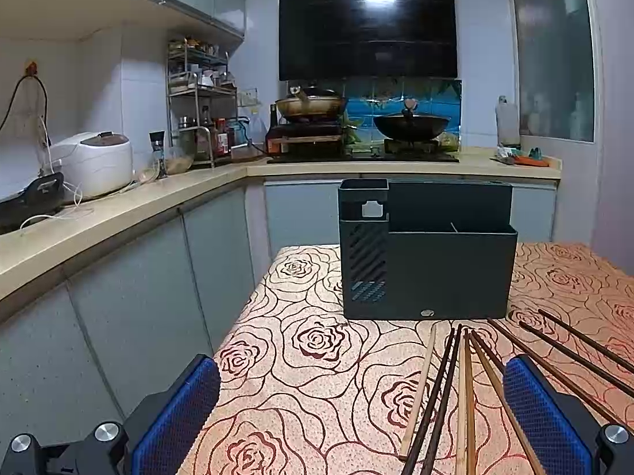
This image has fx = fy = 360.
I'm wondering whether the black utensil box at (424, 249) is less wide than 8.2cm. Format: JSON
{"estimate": false}

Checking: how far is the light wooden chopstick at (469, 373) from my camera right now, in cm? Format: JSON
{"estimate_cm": 32.0}

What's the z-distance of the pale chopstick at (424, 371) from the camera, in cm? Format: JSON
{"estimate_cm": 33.0}

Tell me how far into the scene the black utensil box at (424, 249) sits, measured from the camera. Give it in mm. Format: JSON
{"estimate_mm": 394}

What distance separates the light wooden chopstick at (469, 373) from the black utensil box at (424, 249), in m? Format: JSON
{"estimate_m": 0.146}

